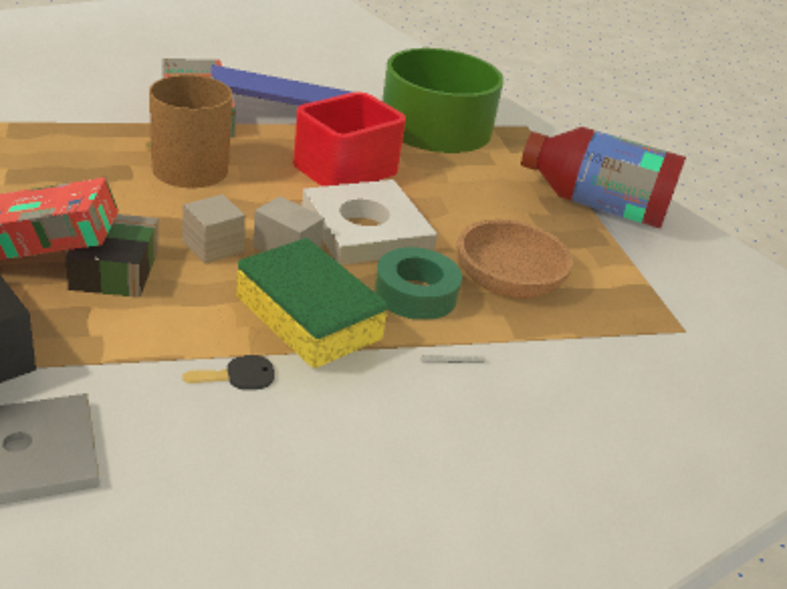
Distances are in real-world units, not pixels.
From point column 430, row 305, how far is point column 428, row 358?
about 4.2 cm
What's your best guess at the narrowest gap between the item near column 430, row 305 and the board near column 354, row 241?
about 1.5 cm
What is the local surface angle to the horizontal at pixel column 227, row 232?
about 89 degrees
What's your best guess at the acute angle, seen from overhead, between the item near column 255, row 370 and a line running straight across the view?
about 15 degrees
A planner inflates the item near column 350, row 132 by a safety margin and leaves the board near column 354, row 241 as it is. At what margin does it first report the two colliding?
about 1.4 cm
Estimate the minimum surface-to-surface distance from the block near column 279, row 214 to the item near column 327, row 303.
about 0.5 cm
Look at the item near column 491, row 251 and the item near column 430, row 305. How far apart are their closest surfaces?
about 1.0 cm
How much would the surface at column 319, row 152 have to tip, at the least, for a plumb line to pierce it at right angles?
about 90 degrees
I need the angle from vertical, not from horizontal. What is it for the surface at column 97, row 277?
about 0 degrees
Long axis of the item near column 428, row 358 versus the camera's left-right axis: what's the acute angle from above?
about 8 degrees
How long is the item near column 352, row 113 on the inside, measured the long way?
about 6.5 cm
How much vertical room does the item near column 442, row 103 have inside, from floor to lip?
about 4.8 cm
